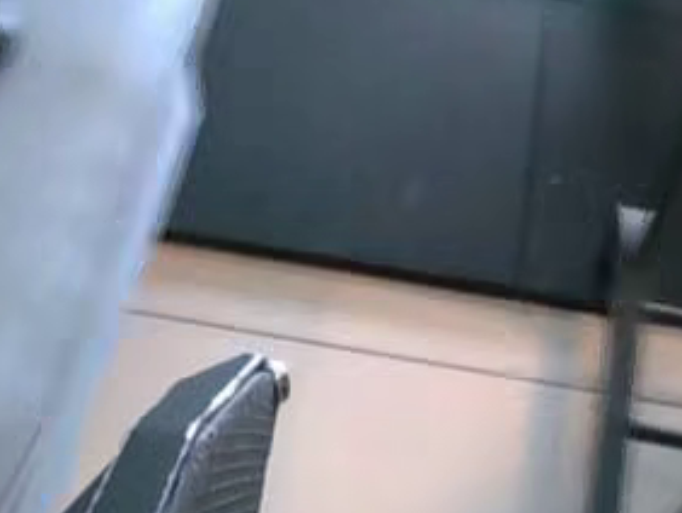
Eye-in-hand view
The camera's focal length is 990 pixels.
Estimate how far point (20, 202) lies from point (327, 8) in the physical scene.
[A] 24.3 inches
[B] 34.7 inches
[A] 24.3 inches
Estimate how far point (395, 47) lies from point (499, 146) in the physical scene.
[A] 5.9 inches
[B] 8.2 inches
[A] 5.9 inches
Estimate how far point (581, 286) lies from point (458, 318) in the physical scene.
[A] 6.3 inches
[B] 4.4 inches
[C] 8.9 inches
[D] 12.5 inches
[B] 4.4 inches
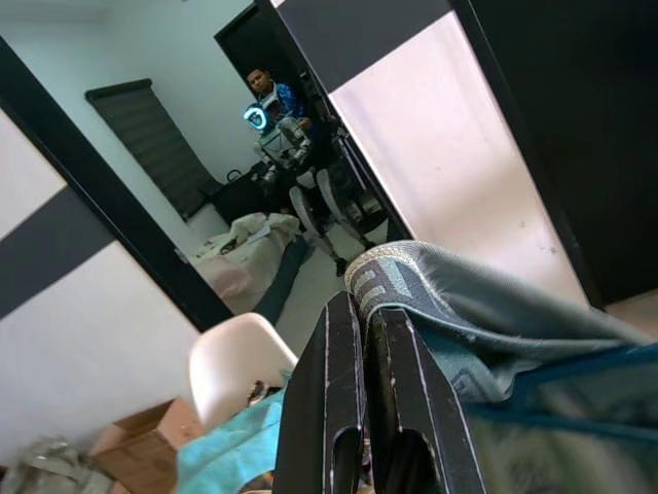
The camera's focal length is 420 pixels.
Estimate how far point (465, 460) lies from point (294, 42) in the physical scene.
[A] 24.2 inches
[B] 65.0 inches
[C] 39.6 inches
[D] 14.7 inches
[C] 39.6 inches
Estimate how far point (390, 402) lies from point (415, 227) in the physical scene.
[A] 21.6 inches
[B] 40.5 inches
[B] 40.5 inches
Estimate how far point (192, 389) lies from point (421, 172) in the physical scene.
[A] 28.0 inches
[B] 39.6 inches
[C] 56.2 inches
[A] 28.0 inches
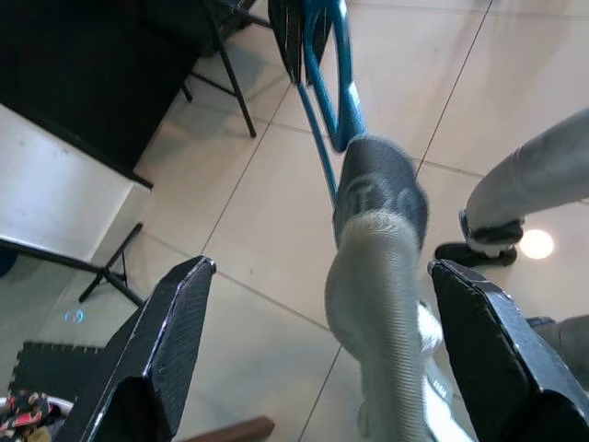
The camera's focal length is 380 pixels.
Estimate how far point (89, 286) lies from point (549, 390) in the physical scene.
[A] 393.7 inches
[B] 201.9 inches
[C] 53.1 inches
[D] 103.6 inches
[C] 53.1 inches
Estimate how far point (51, 154) lies from point (508, 257) in the physical scene.
[A] 11.1 inches
[B] 48.2 inches
[C] 18.1 inches
[D] 29.5 inches
[B] 48.2 inches
Estimate how far point (62, 241) lies from point (458, 257) in the physical scene.
[A] 8.9 inches
[B] 25.8 inches
[C] 15.1 inches
[D] 43.8 inches
[D] 43.8 inches
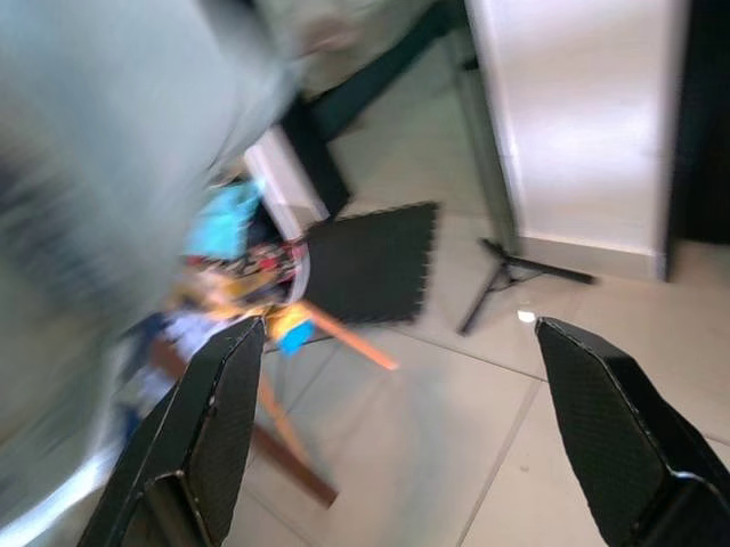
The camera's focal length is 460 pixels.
Estimate how far point (577, 357) lies from point (178, 441) in the physical scene.
[A] 1.7 inches
[B] 3.0 inches
[B] 3.0 inches
Estimate how far point (603, 92) lies from point (235, 490) in the physical scene.
[A] 35.8 inches
[B] 67.8 inches
[A] 35.8 inches
Estimate how far point (567, 398) lies from point (439, 515) in the physical scene.
[A] 21.7 inches
[B] 35.2 inches
[B] 35.2 inches
